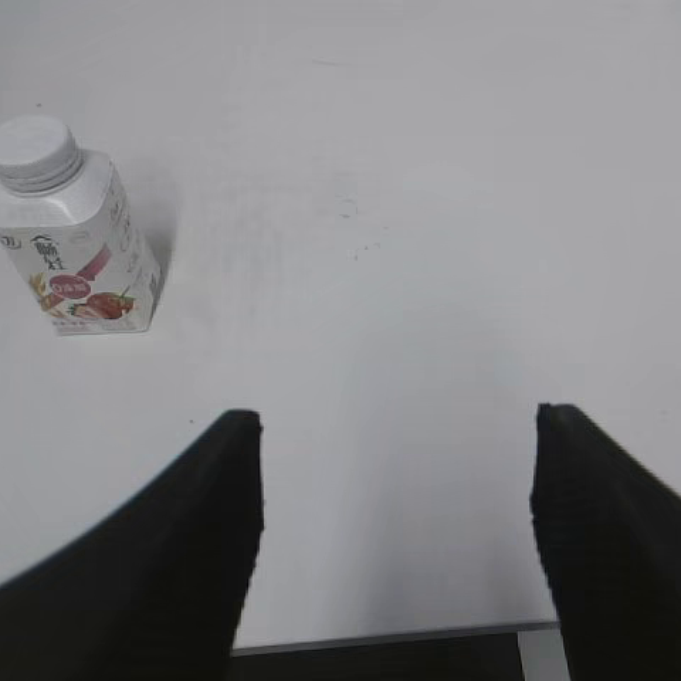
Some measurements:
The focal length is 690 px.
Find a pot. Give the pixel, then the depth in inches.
I can't tell, because I don't see any pot.
